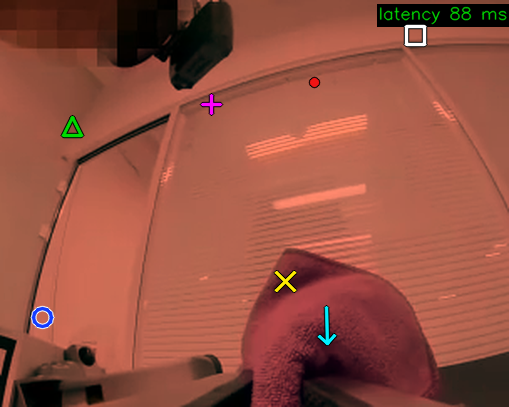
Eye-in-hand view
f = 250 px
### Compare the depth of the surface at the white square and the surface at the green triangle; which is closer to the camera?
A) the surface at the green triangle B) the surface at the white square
B

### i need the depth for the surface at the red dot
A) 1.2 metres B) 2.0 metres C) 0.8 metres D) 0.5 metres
A

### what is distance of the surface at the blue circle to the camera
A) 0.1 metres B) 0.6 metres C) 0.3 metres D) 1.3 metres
D

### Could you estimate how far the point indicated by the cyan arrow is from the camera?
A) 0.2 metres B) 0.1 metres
B

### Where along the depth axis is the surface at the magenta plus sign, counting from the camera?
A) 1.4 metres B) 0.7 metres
A

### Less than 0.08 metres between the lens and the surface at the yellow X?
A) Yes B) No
B

